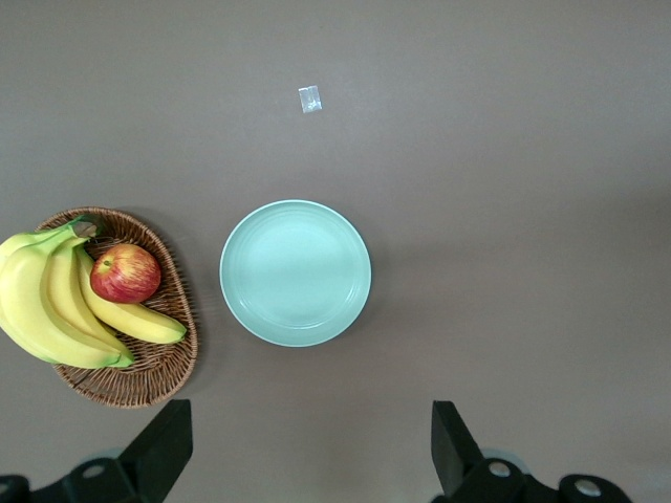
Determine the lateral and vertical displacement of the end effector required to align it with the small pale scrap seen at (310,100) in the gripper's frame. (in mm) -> Left 25 mm / up 227 mm
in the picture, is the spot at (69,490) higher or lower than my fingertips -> Lower
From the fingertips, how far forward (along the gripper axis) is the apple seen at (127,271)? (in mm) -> 313 mm
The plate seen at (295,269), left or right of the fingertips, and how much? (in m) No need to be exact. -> Left 0.05 m
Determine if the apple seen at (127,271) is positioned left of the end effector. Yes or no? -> Yes
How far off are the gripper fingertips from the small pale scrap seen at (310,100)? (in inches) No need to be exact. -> 17 in
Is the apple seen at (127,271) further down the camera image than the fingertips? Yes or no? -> No
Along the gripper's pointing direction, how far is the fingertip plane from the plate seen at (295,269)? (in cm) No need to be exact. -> 39 cm
